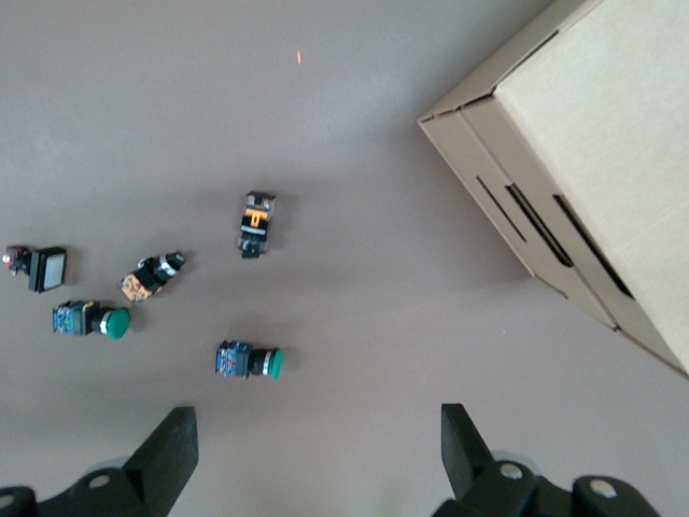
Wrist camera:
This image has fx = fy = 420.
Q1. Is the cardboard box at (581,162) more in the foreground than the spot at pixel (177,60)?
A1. Yes

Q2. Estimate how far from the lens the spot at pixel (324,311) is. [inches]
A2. Close to 20.8 inches.

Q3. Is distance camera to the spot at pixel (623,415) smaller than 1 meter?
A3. Yes

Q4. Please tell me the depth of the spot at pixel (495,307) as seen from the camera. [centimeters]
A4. The spot at pixel (495,307) sits about 53.0 centimeters away.

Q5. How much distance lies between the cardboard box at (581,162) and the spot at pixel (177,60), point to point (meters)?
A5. Around 0.417 meters, point to point.

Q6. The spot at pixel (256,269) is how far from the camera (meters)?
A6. 0.513 meters or so.

